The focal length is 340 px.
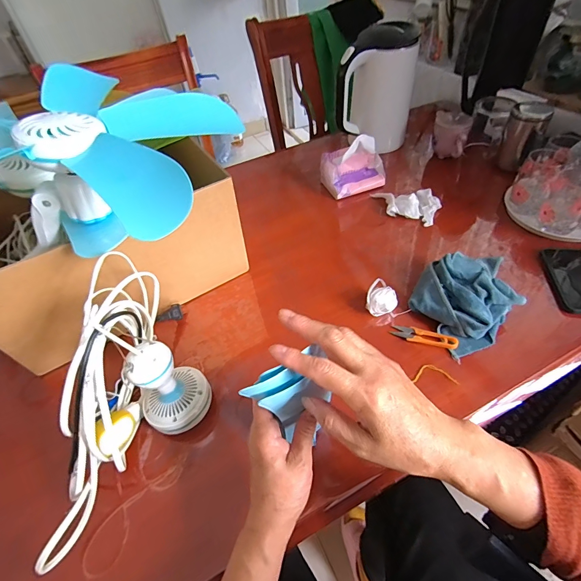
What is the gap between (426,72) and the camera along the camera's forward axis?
1.063 meters

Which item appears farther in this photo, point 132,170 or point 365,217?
point 365,217

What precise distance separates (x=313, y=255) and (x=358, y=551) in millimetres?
737

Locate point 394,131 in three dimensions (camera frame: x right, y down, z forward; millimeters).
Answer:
(258, -396, 843)

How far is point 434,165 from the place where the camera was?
33.54 inches

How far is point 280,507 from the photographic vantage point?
0.975 feet

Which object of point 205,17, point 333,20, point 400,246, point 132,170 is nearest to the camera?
point 132,170

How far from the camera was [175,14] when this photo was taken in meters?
1.866

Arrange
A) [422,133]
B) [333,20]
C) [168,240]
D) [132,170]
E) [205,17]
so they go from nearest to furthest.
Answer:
[132,170], [168,240], [333,20], [422,133], [205,17]

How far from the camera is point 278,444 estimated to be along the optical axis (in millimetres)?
316

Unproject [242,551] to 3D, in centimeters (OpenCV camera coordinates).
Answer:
(-4.1, 22.3, 29.0)

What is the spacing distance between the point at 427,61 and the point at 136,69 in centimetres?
84.7

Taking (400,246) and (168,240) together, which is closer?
(168,240)

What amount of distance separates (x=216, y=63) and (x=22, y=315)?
2.194 m

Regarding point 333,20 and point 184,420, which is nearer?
point 184,420

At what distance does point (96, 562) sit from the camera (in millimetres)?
380

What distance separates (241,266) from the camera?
60.2cm

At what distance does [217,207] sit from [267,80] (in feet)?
2.471

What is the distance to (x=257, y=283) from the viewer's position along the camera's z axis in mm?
615

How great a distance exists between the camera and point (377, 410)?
0.815ft

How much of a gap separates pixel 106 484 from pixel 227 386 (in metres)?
0.183

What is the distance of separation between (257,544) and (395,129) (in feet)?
2.868

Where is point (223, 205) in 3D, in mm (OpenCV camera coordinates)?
(-98, -124, 498)
